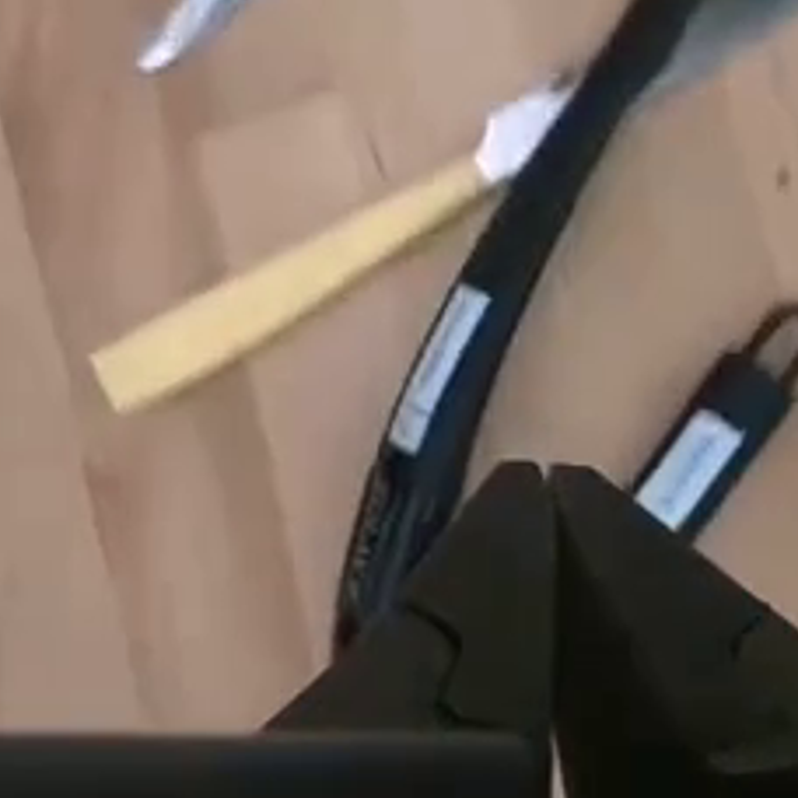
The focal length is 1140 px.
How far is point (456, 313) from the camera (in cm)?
26.2
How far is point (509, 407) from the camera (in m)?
0.283
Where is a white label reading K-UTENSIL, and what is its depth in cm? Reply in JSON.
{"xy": [467, 306], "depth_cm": 26.0}
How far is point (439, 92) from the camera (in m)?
0.288
